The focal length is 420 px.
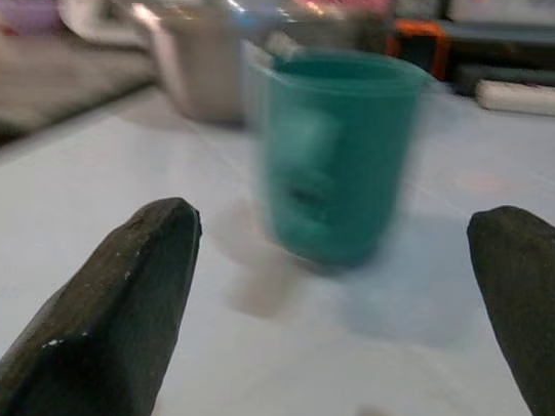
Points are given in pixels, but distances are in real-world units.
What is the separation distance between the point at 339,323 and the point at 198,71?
0.948 ft

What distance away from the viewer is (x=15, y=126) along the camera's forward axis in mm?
435

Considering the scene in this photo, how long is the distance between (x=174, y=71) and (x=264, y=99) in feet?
0.837

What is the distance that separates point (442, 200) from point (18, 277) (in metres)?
0.254

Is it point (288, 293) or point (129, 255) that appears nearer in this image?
point (129, 255)

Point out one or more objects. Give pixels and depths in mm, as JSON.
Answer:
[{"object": "teal plastic mug", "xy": [332, 155], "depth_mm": 167}]

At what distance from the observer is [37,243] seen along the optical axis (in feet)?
0.765

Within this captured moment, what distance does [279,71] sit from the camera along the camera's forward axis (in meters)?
0.199

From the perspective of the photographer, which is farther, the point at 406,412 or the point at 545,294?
the point at 406,412

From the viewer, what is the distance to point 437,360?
6.39 inches

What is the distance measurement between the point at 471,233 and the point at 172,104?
1.327 feet

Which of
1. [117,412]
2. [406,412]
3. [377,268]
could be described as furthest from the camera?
[377,268]

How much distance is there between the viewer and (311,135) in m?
0.167

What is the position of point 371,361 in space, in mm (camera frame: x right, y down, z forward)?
(37, 61, 162)

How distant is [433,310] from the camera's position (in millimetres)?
187

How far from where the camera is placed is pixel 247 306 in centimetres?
18.9

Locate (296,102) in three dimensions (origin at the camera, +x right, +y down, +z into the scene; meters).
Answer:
(0.008, -0.042, 0.168)

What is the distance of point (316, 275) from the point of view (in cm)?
20.9
